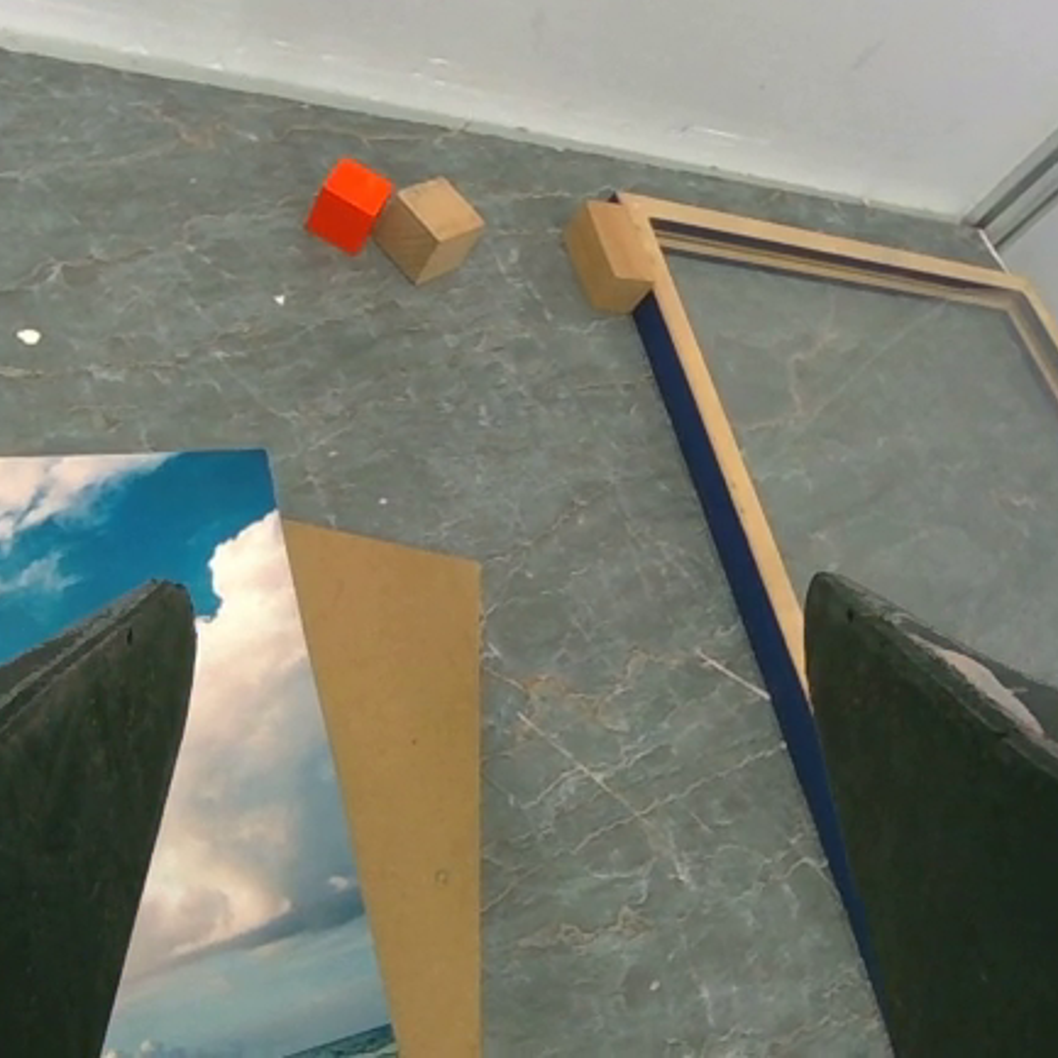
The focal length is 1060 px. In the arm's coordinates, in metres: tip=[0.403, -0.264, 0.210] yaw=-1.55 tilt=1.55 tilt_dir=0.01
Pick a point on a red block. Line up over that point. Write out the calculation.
Red block: at (353, 196)
Where the gripper would land: (201, 941)
Gap right in the picture ≈ 0.007 m
Gap up in the picture ≈ 0.288 m
Picture right, in the arm's axes = (cos(yaw), sin(yaw)) = (cos(-1.55), sin(-1.55)) = (0.021, -1.000)
Picture up, in the arm's axes = (-sin(yaw), cos(yaw)) = (1.000, 0.021)
Move = gap right * picture right + gap up * picture up = 0.007 * (0.021, -1.000) + 0.288 * (1.000, 0.021) = (0.288, -0.001) m
New position = tip + move = (0.403, -0.264) + (0.288, -0.001) = (0.691, -0.265) m
Distance to move = sqrt(0.288^2 + (-0.001)^2) = 0.288 m
Lined up before the move (within 0.02 m)? 0.288 >= 0.02, so no
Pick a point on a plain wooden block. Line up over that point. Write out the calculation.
Plain wooden block: at (431, 226)
Where the gripper would land: (201, 941)
Gap right in the picture ≈ 0.041 m
Gap up in the picture ≈ 0.282 m
Picture right, in the arm's axes = (cos(yaw), sin(yaw)) = (cos(-1.55), sin(-1.55)) = (0.021, -1.000)
Picture up, in the arm's axes = (-sin(yaw), cos(yaw)) = (1.000, 0.021)
Move = gap right * picture right + gap up * picture up = 0.041 * (0.021, -1.000) + 0.282 * (1.000, 0.021) = (0.283, -0.035) m
New position = tip + move = (0.403, -0.264) + (0.283, -0.035) = (0.686, -0.299) m
Distance to move = sqrt(0.283^2 + (-0.035)^2) = 0.285 m
Lined up before the move (within 0.02 m)? 0.285 >= 0.02, so no
